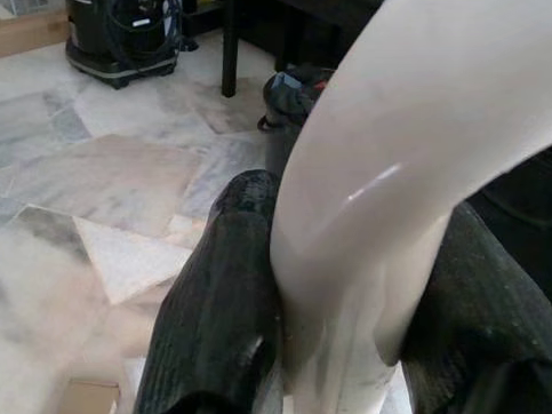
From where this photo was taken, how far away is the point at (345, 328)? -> 6.5 cm
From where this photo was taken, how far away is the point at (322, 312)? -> 6.3 cm
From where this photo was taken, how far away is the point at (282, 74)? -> 106.5 cm
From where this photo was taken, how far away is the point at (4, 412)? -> 75.5 cm
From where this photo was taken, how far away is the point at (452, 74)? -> 6.7 cm
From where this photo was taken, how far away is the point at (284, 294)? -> 6.4 cm
